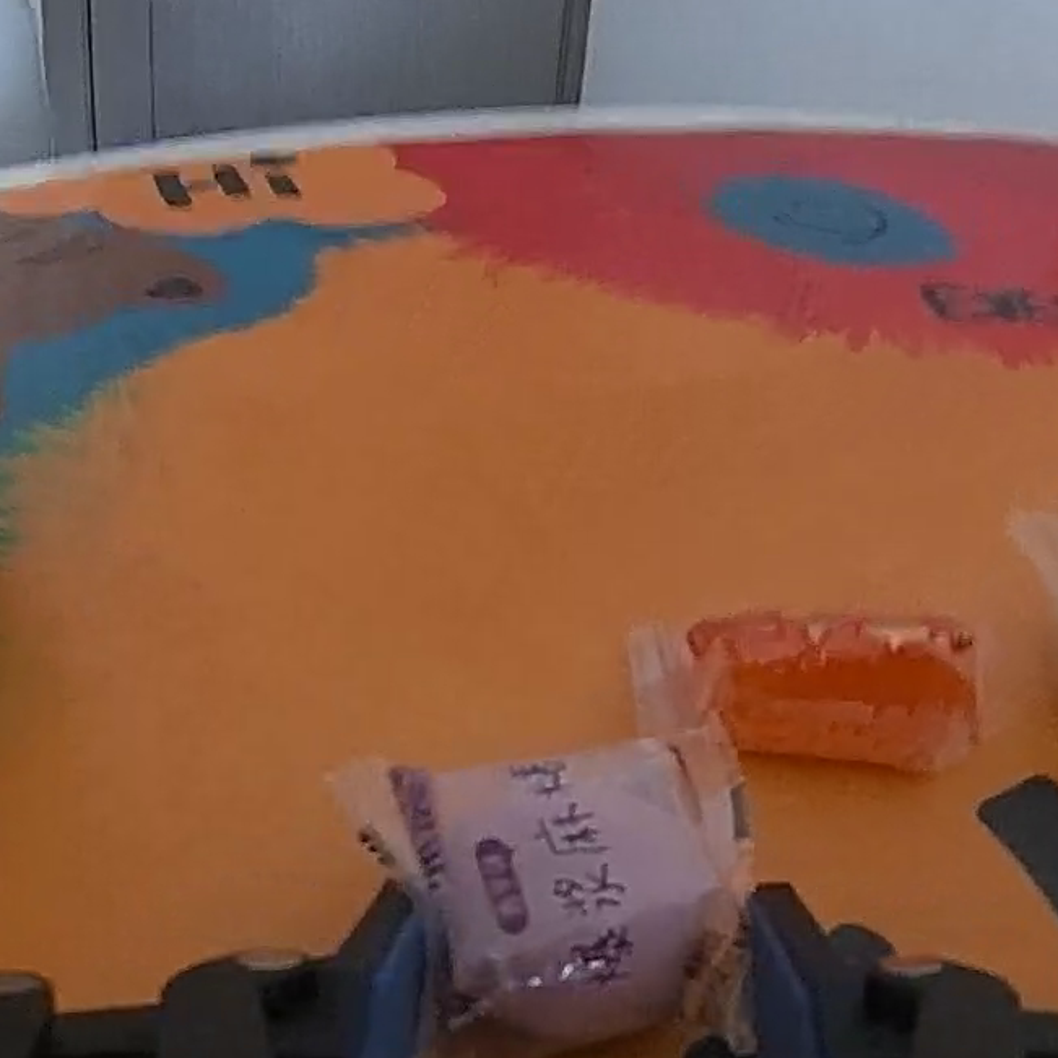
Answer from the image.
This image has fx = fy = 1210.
**Question:** If I exchange the positions of the orange snack packet located at (828, 686) and the pale purple snack packet located at (559, 897), which way does the orange snack packet located at (828, 686) travel in this photo, left or right?
**Answer:** left

**Question:** Which way should a virtual pan shift the view, left or right, so that the orange snack packet located at (828, 686) drifts toward the centre?
**Answer:** right

